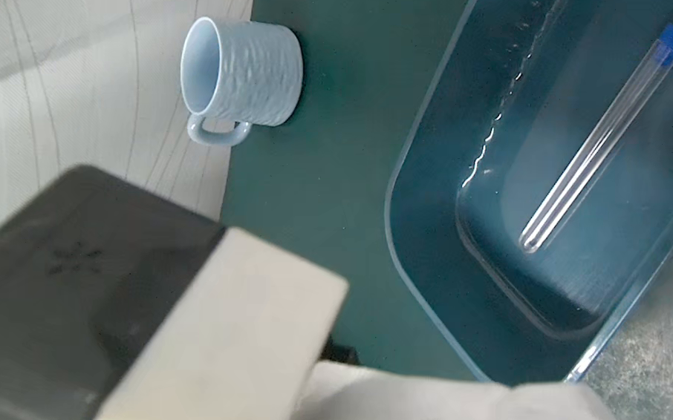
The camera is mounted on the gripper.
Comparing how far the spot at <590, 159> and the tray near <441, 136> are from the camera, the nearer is the spot at <590, 159>.
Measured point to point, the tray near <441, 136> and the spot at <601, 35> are 11.8 cm apart.
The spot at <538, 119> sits 30.8 cm from the camera.
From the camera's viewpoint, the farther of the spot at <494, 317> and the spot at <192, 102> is the spot at <192, 102>.
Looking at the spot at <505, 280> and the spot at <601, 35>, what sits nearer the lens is the spot at <601, 35>.
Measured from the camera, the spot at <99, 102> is 60.6 cm away.
